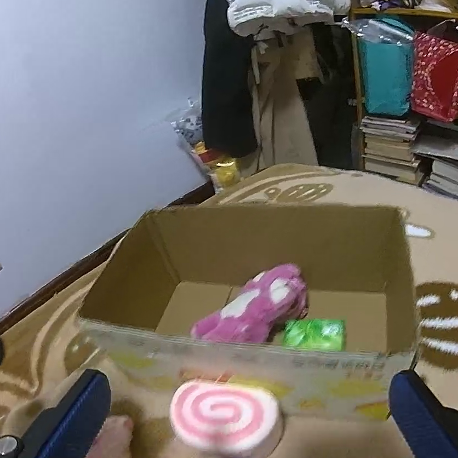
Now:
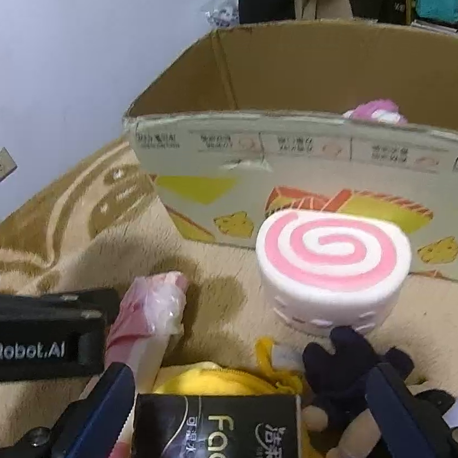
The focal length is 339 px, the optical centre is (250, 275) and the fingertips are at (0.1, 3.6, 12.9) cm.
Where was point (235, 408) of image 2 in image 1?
out of view
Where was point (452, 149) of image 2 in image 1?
[287, 356]
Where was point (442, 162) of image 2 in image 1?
[283, 362]
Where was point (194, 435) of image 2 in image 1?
out of view
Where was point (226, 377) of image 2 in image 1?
out of view
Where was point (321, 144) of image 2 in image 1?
[200, 351]
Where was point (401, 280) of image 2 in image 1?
[267, 432]
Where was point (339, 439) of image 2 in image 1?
out of view
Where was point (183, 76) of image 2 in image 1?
[125, 255]
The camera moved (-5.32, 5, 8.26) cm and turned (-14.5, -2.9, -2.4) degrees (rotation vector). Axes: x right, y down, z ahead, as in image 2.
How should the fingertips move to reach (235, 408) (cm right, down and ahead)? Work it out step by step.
In image 1: out of view, so can't triangulate
Estimated depth ≈ 11.5 cm
Right of the camera ≈ -0.5 cm
Down from the camera ≈ 4.8 cm
Offset = (right, down, depth) − fingertips = (-0.5, 4.8, 11.5) − (0.1, 3.6, 12.9) = (-0.6, 1.2, -1.4) cm
Between the fingers? yes
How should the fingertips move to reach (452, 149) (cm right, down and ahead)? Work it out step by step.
In image 1: (287, 356)
Lens distortion: too large to triangulate
Estimated depth ≈ 11.4 cm
Right of the camera ≈ 8.3 cm
Down from the camera ≈ -5.2 cm
Offset = (right, down, depth) − fingertips = (8.3, -5.2, 11.4) − (0.1, 3.6, 12.9) = (8.2, -8.8, -1.5) cm
Between the fingers? no
